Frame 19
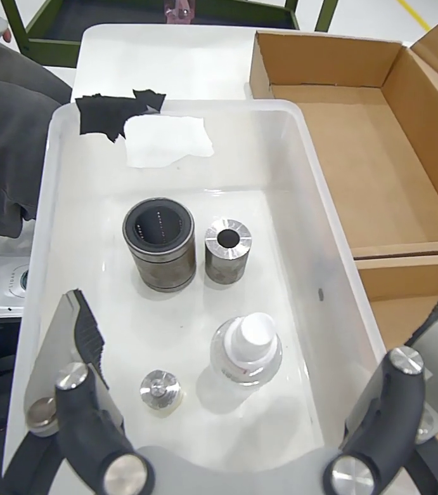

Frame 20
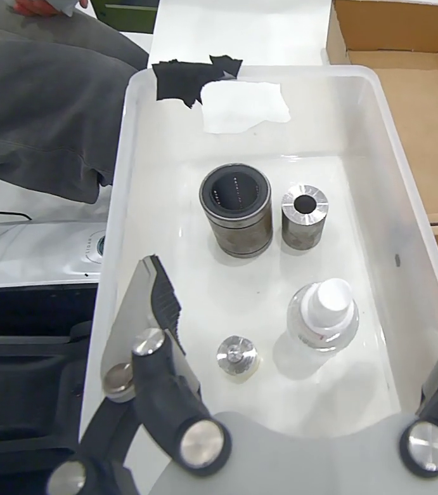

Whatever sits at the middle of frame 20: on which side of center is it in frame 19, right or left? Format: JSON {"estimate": "left"}
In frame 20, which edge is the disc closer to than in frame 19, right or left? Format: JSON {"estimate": "right"}
